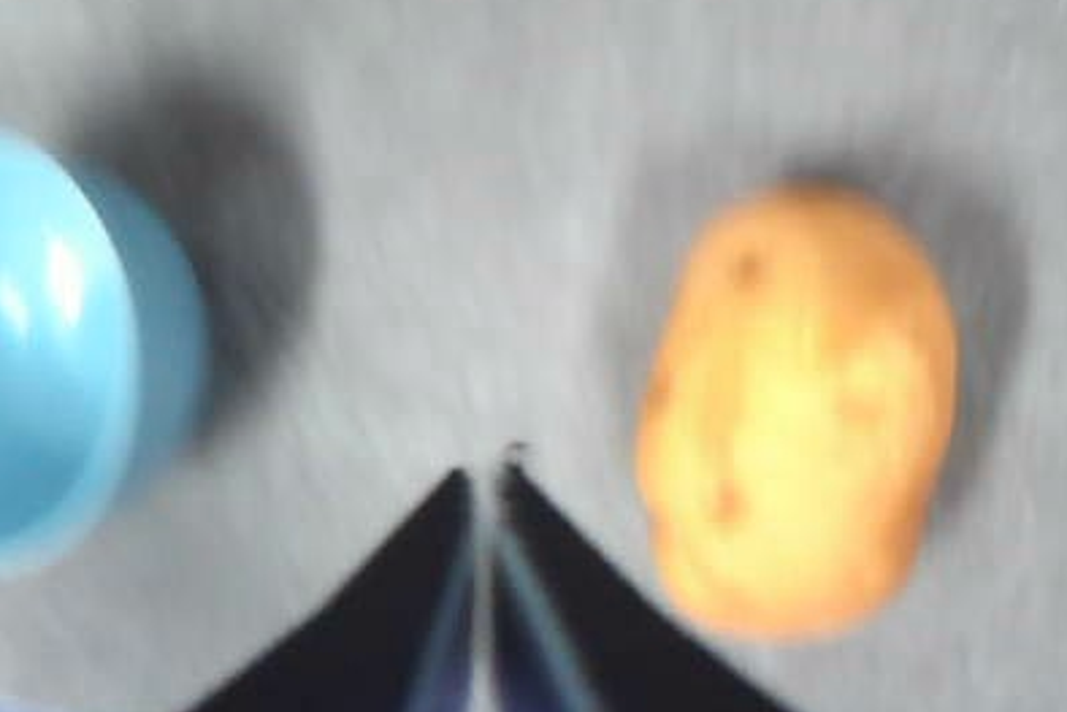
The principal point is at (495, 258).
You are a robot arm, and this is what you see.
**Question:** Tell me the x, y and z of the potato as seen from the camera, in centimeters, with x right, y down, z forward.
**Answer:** 5.8, 2.9, 23.6

